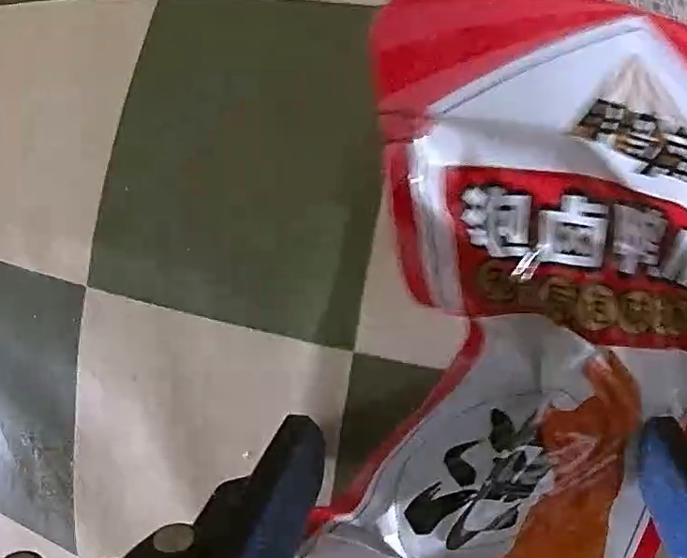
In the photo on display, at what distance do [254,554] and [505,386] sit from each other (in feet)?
0.211

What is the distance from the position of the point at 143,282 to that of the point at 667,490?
14.8cm

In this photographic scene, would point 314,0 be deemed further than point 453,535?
Yes

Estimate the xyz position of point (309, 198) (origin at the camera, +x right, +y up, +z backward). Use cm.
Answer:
(-0.9, 2.2, -15.4)

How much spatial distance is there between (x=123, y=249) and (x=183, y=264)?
22 mm

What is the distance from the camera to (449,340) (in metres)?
0.144

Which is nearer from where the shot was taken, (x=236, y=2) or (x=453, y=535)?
(x=453, y=535)

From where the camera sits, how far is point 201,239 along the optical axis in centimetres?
16.1

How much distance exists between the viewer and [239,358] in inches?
6.23

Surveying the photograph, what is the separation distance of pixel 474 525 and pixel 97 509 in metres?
0.129

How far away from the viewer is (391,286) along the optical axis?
148 millimetres

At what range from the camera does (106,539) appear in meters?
0.171

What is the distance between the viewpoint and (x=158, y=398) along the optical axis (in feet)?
0.540

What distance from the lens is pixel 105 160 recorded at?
0.170 m

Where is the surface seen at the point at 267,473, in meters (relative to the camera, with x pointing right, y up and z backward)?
(-0.016, -0.036, -0.104)

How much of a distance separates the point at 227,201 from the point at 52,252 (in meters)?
0.069

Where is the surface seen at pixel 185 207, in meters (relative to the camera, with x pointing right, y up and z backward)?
(-0.047, 0.020, -0.163)

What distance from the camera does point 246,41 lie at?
159mm

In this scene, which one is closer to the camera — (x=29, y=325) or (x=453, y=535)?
(x=453, y=535)

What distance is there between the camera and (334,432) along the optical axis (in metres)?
0.151

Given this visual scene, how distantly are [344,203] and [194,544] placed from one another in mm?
96
